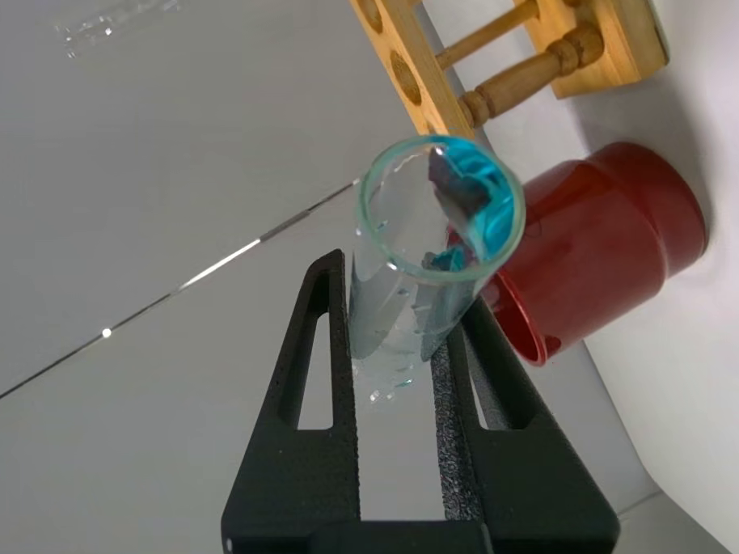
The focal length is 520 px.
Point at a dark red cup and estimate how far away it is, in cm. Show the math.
Location: (613, 237)
Endpoints: (543, 173), (628, 310)
Apparent size = sqrt((628 - 543)^2 + (310 - 173)^2) = 161 px
Physical size: about 7.4 cm
Distance = focal length * physical size / apparent size = 520 * 7.4 / 161 = 23.9 cm
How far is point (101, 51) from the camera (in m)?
0.375
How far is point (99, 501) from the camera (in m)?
0.465
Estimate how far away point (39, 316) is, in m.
0.419
